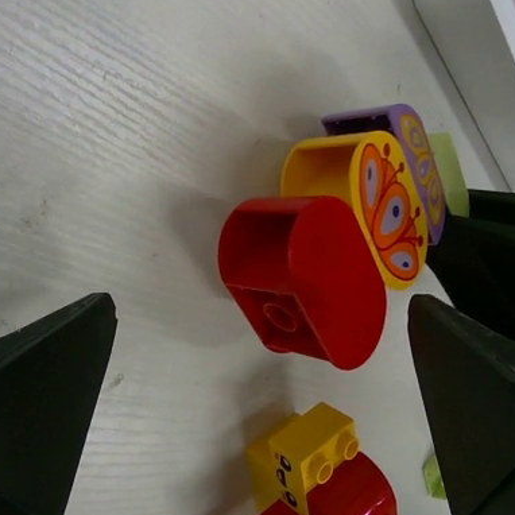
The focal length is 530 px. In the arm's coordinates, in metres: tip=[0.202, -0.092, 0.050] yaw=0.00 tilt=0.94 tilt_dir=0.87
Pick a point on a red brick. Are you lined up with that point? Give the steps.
Red brick: pixel (305, 282)
Where the gripper would land if it went straight down: (173, 262)
Gap right in the image ≈ 0.016 m
Gap up in the image ≈ 0.001 m
Image right, in the arm's axes = (cos(yaw), sin(yaw)) = (cos(0.00), sin(0.00)) = (1.000, 0.000)
Image up, in the arm's axes = (-sin(yaw), cos(yaw)) = (0.000, 1.000)
Move = gap right × image right + gap up × image up = 0.016 × (1.000, 0.000) + 0.001 × (0.000, 1.000) = (0.016, 0.001) m
New position = tip + move = (0.202, -0.092) + (0.016, 0.001) = (0.218, -0.091) m
Length of the move = √(0.016² + 0.001²) = 0.016 m
Lined up (within 0.02 m)? 0.016 < 0.02, so yes
